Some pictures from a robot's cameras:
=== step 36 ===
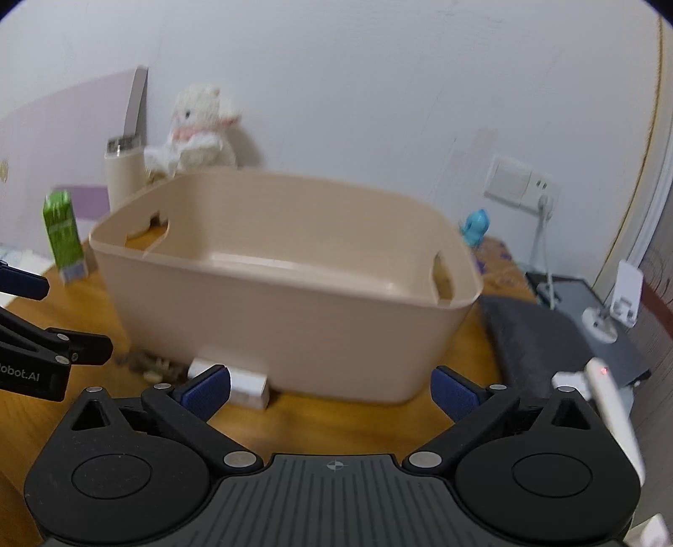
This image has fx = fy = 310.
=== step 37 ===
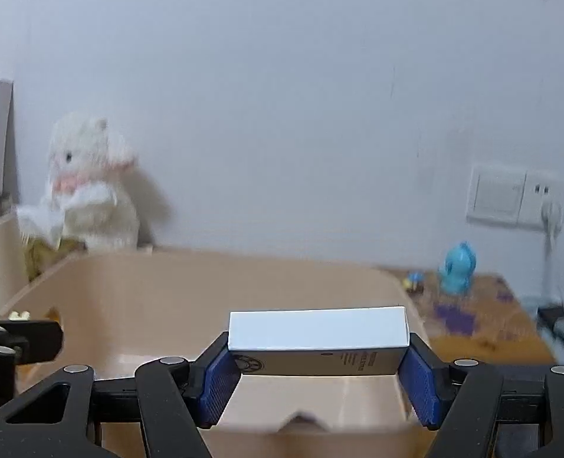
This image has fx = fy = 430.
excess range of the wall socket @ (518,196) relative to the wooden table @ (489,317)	8.6 centimetres.
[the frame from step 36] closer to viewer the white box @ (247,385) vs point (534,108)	The white box @ (247,385).
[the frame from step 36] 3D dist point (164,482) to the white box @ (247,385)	17.3 centimetres.
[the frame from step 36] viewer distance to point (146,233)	43.1 centimetres.
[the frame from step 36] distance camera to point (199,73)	50.8 centimetres.
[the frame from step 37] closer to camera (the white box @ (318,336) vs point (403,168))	The white box @ (318,336).
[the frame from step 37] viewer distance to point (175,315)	40.9 centimetres.
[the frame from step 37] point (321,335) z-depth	12.7 centimetres.
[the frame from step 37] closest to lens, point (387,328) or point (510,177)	Point (387,328).
